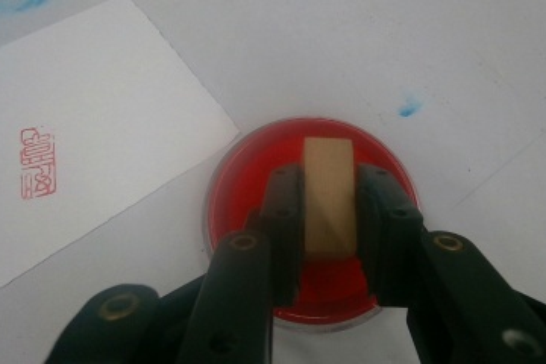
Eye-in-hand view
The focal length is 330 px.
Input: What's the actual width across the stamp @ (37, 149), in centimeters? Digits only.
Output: 1.3
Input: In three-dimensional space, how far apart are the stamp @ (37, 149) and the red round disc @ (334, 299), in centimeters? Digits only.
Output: 13.3
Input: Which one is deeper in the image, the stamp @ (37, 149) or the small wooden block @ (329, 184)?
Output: stamp
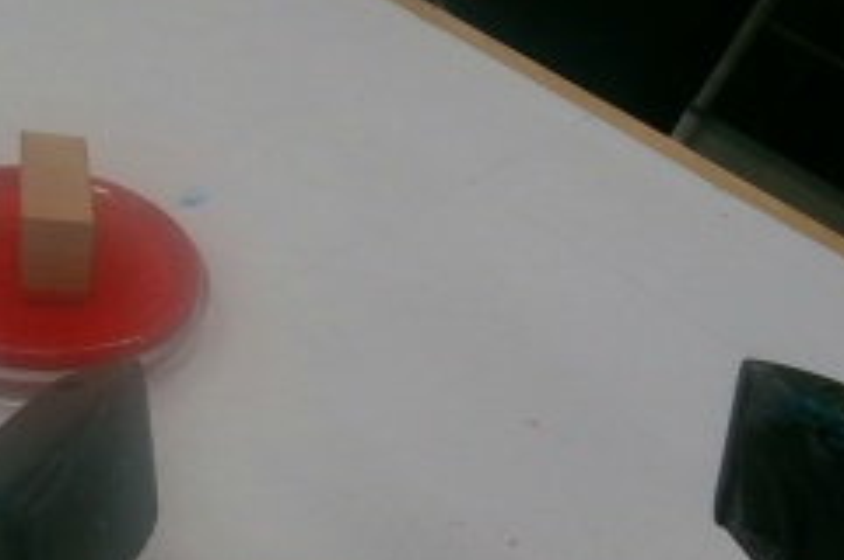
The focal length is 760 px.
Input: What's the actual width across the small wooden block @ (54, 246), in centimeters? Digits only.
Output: 1.4
